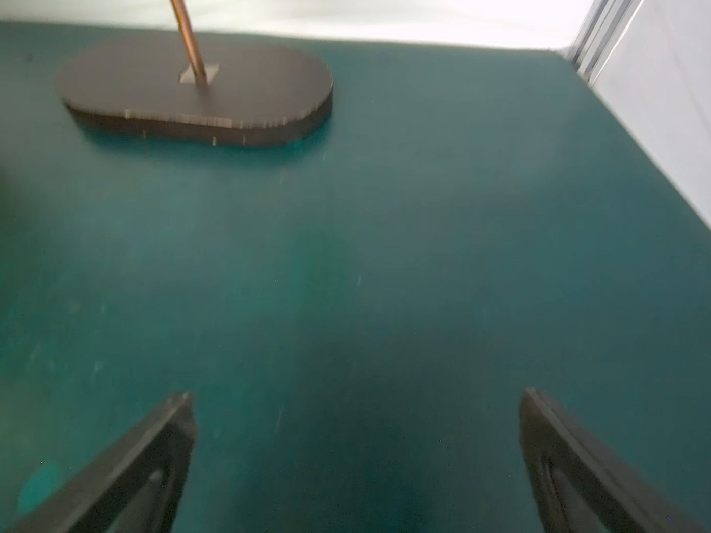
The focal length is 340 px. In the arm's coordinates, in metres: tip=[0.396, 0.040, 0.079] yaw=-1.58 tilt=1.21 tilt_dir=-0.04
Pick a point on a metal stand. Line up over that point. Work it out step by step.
Metal stand: at (194, 90)
Spot straight below the gripper: (337, 466)
Gap right in the picture ≈ -0.121 m
Gap up in the picture ≈ 0.231 m
Picture right, in the arm's axes = (cos(yaw), sin(yaw)) = (cos(-1.58), sin(-1.58)) = (-0.009, -1.000)
Picture up, in the arm's axes = (-sin(yaw), cos(yaw)) = (1.000, -0.009)
Move = gap right × picture right + gap up × picture up = -0.121 × (-0.009, -1.000) + 0.231 × (1.000, -0.009) = (0.232, 0.119) m
New position = tip + move = (0.396, 0.040) + (0.232, 0.119) = (0.628, 0.159) m
Length of the move = √(0.232² + 0.119²) = 0.261 m
Already lined up (within 0.02 m)? 0.261 ≥ 0.02, so no
